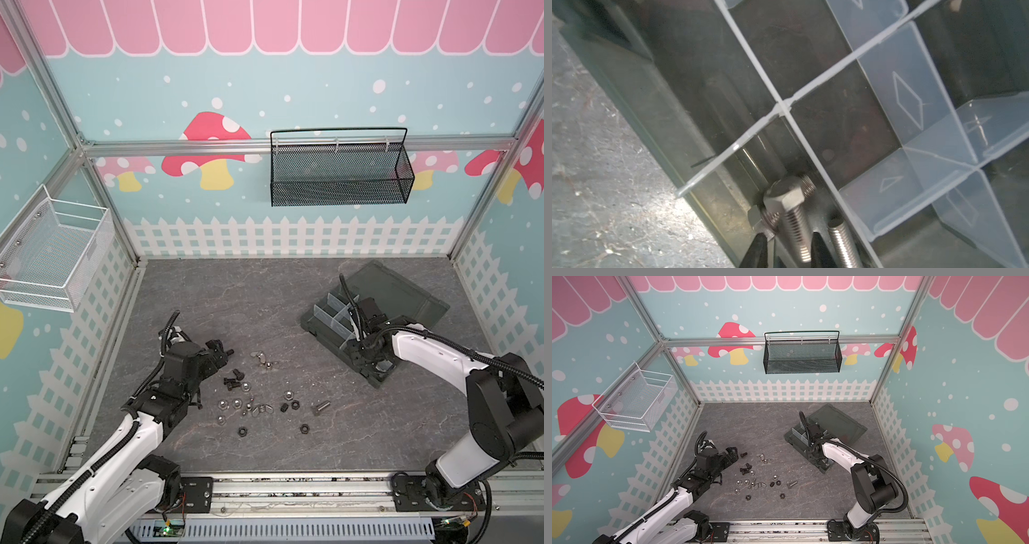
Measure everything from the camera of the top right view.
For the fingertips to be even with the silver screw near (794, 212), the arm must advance 2.1 centimeters.
